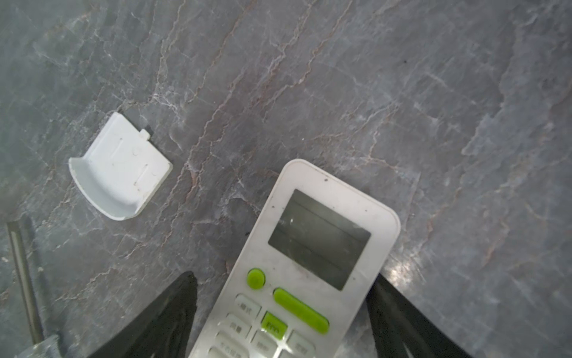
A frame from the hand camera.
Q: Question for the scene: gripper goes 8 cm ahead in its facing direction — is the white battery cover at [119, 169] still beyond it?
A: No.
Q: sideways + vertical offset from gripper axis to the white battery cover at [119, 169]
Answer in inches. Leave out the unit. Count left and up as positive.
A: 3.7, 1.4
